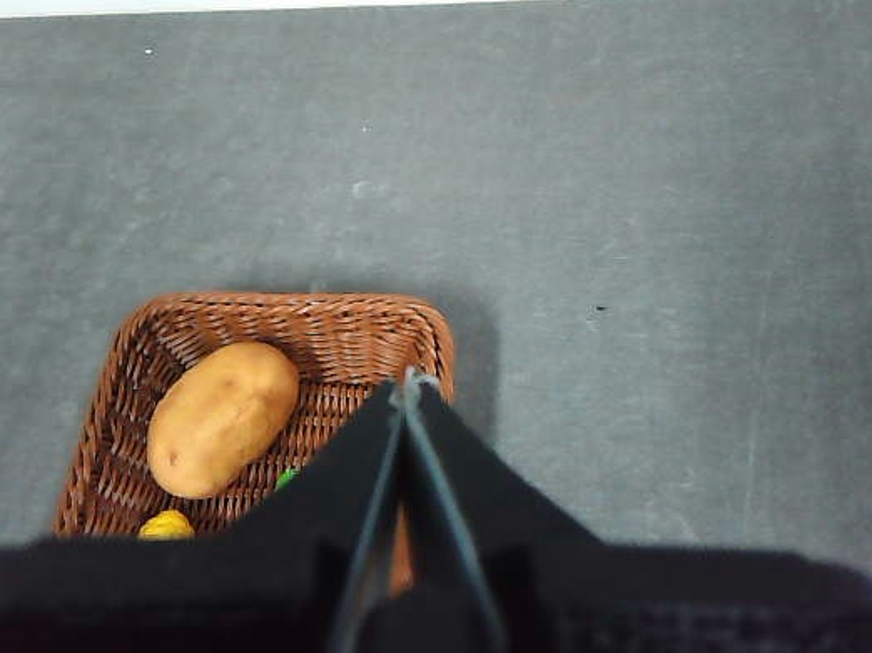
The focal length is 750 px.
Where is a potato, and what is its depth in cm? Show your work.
Position in the image: (223, 416)
Endpoints: (155, 483), (284, 354)
Size in the image = √((284 - 155)² + (483 - 354)²) = 182 px
True size ≈ 9.2 cm
Depth = focal length · true size / size in the image = 750 · 9.2 / 182 = 37.9 cm
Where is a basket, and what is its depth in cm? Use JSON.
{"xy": [348, 328], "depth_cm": 42.3}
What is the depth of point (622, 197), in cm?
51.0
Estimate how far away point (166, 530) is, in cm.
38.2
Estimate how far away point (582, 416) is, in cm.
43.5
